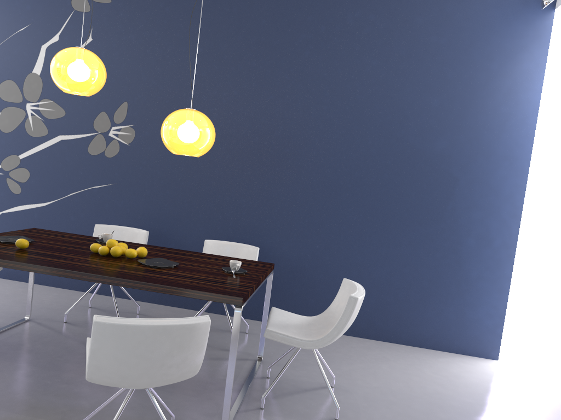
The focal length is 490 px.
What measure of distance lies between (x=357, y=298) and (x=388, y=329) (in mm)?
1870

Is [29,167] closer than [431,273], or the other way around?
[431,273]

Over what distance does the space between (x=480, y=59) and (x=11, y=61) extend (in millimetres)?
4631

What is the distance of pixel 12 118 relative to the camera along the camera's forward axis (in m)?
5.06

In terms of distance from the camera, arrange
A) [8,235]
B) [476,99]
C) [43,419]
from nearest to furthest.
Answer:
[43,419] < [8,235] < [476,99]

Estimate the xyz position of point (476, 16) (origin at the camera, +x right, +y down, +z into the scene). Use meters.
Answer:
(1.76, -1.74, 4.36)

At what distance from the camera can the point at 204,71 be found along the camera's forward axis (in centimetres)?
475

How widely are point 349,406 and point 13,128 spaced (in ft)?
14.2

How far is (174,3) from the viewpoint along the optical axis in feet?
15.6

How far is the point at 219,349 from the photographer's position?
397 centimetres

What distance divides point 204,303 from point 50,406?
2.18 m

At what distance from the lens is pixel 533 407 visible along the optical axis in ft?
11.7

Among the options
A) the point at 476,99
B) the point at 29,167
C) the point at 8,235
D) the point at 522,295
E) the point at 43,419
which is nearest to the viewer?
the point at 43,419

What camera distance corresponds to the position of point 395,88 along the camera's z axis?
450 cm

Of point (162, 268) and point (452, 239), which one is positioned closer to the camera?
point (162, 268)

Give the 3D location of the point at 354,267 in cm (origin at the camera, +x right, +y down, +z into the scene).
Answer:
(71, 55, 466)

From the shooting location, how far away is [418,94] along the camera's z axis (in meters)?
4.47

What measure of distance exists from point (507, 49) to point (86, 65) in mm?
3531

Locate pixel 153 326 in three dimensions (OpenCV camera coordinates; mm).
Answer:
(-531, 490, 2035)

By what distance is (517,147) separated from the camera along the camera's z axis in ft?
14.4

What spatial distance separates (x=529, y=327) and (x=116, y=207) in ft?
13.9

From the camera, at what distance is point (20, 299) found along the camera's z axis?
4579mm
